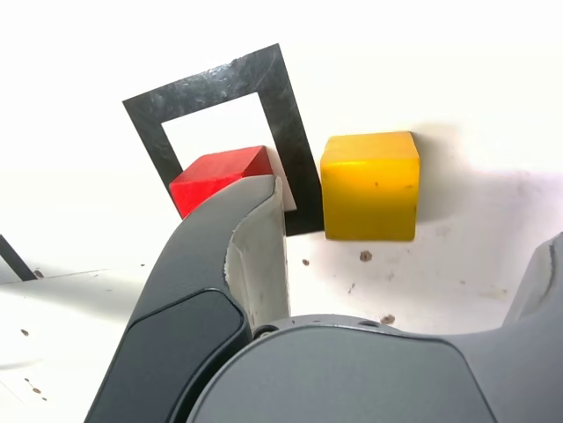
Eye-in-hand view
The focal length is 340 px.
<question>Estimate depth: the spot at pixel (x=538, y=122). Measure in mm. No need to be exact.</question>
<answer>Close to 154 millimetres.</answer>
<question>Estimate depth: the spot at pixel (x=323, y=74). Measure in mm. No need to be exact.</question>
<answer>Close to 164 millimetres.</answer>
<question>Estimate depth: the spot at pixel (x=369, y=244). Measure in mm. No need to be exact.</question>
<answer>Close to 205 millimetres.</answer>
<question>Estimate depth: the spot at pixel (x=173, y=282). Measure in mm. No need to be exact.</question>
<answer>Close to 79 millimetres.</answer>
